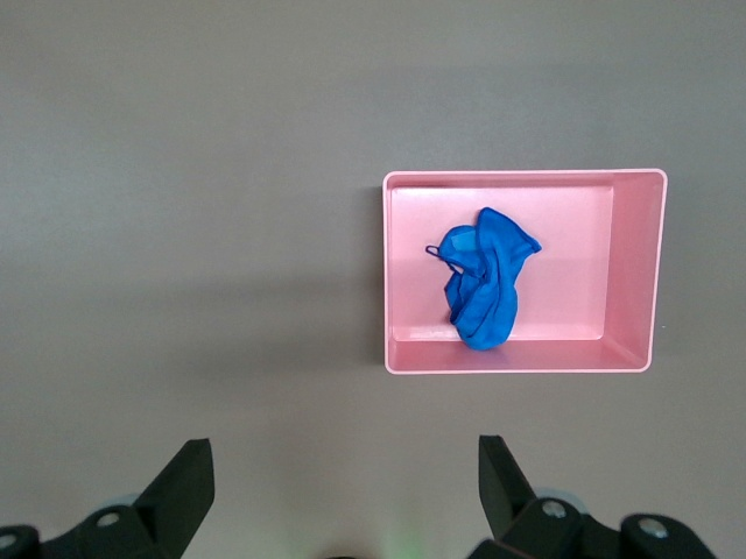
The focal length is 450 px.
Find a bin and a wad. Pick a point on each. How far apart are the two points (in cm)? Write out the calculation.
Bin: pixel (634, 268), depth ~ 56.4 cm
Wad: pixel (484, 292), depth ~ 60.0 cm
Gap across the image ~ 18.5 cm
Depth gap = 60.0 - 56.4 = 3.6 cm
Straight-line distance = sqrt(gap across the image**2 + depth gap**2) = sqrt(18.5**2 + 3.6**2) = 18.8 cm
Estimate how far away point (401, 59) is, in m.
0.57
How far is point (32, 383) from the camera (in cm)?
67.2
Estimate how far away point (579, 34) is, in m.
0.56
